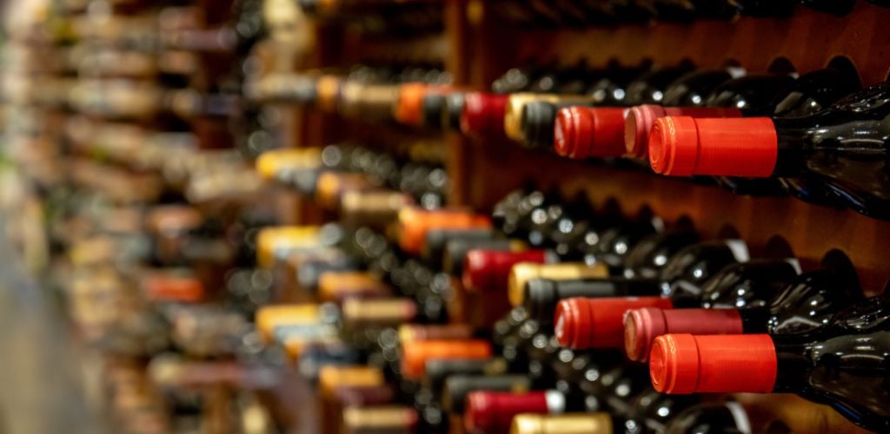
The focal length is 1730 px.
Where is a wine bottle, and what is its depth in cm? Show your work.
Location: (749, 317)
Endpoints: (625, 336), (860, 290)
Size in pixels = sqrt((860 - 625)**2 + (336 - 290)**2) = 239 px
True size ~ 12.3 cm
Distance = focal length * true size / size in pixels = 1730 * 12.3 / 239 = 89.0 cm
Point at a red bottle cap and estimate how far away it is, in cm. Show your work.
Location: (713, 364)
Endpoints: (649, 364), (777, 364)
Size in pixels = 777 - 649 = 128 px
True size ~ 6.2 cm
Distance = focal length * true size / size in pixels = 1730 * 6.2 / 128 = 83.8 cm
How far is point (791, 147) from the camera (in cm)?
84.9
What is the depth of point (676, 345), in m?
0.834
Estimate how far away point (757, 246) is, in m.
1.018
